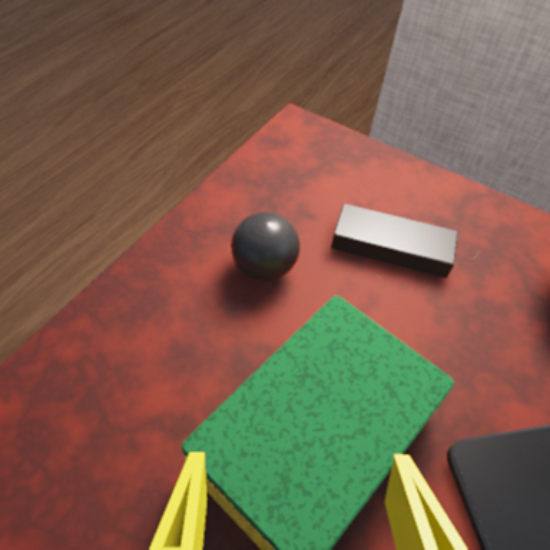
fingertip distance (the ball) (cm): 19
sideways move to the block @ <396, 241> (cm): right by 8
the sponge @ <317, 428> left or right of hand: right
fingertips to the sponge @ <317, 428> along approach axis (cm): 9
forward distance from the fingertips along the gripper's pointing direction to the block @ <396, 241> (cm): 22
